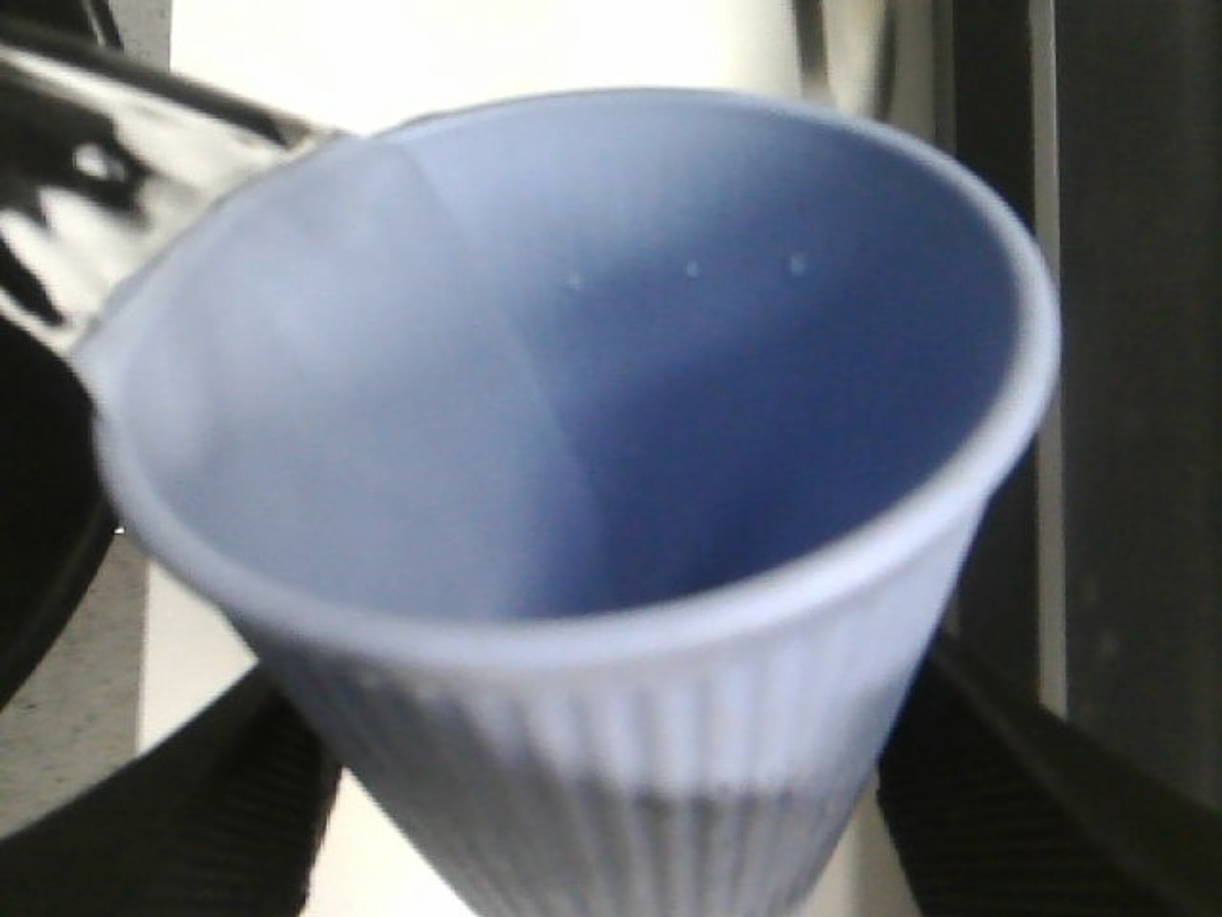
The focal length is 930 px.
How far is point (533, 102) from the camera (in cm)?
11.3
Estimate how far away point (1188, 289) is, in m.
0.297
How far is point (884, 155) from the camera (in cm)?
9.9
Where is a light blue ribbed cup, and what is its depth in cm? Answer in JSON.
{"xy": [579, 430], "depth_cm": 13.7}
